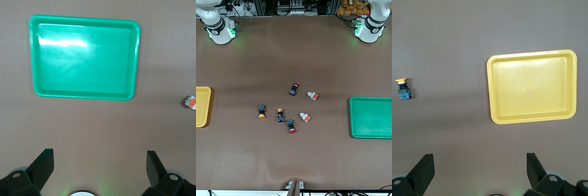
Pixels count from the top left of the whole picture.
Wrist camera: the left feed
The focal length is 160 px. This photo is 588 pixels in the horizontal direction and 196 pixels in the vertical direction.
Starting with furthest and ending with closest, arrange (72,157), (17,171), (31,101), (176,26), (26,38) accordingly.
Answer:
(72,157), (31,101), (26,38), (176,26), (17,171)

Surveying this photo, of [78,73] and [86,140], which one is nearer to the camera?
[78,73]

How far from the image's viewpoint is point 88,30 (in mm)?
506

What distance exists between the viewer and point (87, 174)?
2.152ft

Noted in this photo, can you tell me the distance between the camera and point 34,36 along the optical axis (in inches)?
20.04

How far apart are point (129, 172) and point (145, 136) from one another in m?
0.179

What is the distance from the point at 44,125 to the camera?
1.984ft

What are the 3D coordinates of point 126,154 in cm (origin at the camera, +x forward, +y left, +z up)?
(62.1, -11.5, -22.4)

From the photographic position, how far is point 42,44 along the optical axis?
527mm

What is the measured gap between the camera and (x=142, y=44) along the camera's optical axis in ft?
1.667

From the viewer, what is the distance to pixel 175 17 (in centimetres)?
48.0

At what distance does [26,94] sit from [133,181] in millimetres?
550

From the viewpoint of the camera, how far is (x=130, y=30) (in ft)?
1.632

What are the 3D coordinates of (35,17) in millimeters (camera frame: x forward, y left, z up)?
(486, 185, 239)

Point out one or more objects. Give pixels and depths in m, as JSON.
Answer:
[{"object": "green tray", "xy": [85, 57], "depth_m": 0.529}]

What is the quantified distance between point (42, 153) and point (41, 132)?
1.654ft

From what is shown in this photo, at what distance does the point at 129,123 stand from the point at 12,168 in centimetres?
51.1

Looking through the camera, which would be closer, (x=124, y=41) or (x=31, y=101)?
(x=124, y=41)
